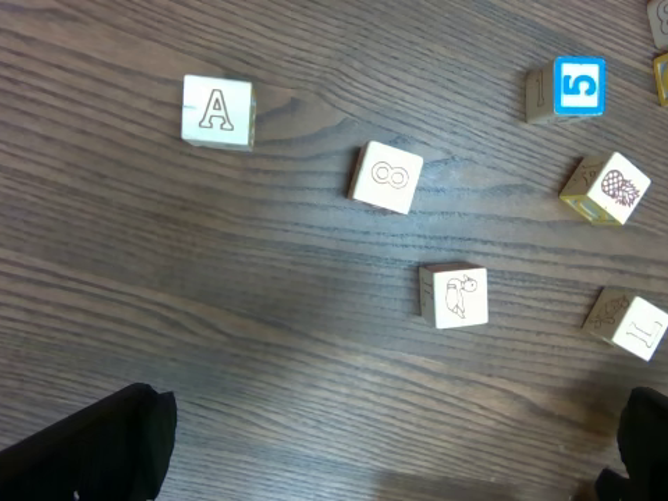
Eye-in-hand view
Query: need to line the fingers up with the owl cube at (628, 322), which way, left or right?
Result: right
Query: need to line the fingers up with the white-faced cube at (217, 99), which way, left or right?
Result: left
Query: From the hand camera, give the white-faced cube at (217, 99)'s vertical offset from the gripper centerline. Give it in inches.
Result: 1.7 up
Query: Give the depth of the owl cube at (628, 322) relative to the camera. Give it in inches.
Result: 10.2
